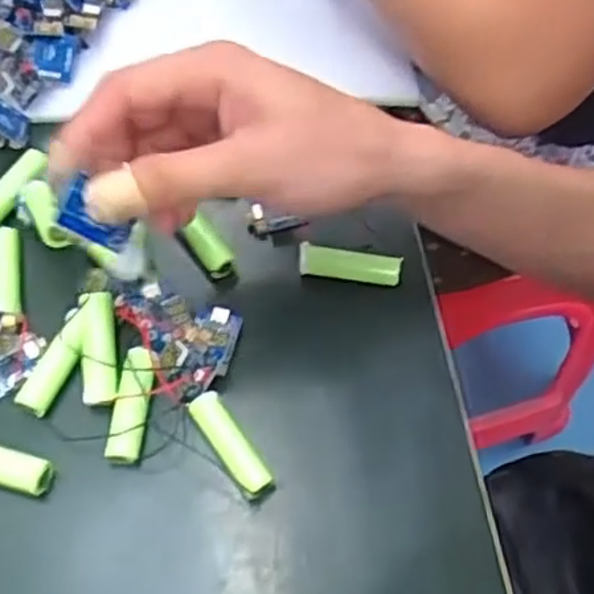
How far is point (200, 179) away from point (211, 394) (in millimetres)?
108

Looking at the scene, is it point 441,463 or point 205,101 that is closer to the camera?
point 205,101

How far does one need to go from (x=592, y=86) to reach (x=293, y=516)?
0.911 ft

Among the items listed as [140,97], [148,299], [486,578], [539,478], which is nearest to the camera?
[140,97]

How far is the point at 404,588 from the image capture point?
32.0 cm

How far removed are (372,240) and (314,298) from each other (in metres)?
0.05

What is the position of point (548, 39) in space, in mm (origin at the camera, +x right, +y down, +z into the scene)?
(131, -134, 383)

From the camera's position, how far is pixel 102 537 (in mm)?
332

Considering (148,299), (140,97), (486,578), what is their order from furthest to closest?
(148,299), (486,578), (140,97)

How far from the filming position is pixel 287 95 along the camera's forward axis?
0.928 ft

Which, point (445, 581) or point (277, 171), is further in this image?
point (445, 581)

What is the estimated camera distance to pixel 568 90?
40.5 cm

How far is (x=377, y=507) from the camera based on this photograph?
0.34 metres

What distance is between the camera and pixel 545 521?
1.653 ft

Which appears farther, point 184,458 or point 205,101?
point 184,458

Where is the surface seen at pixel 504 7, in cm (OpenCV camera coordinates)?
(10.8, -15.1, 38.5)

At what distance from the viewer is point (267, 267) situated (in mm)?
423

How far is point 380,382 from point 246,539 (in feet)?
0.32

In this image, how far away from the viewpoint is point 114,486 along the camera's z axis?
33.9cm

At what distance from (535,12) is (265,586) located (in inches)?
11.96

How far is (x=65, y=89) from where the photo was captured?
438 millimetres

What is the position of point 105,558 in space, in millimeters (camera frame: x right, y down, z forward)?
(-79, 108, 328)

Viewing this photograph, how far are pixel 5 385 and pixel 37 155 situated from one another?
0.12 meters
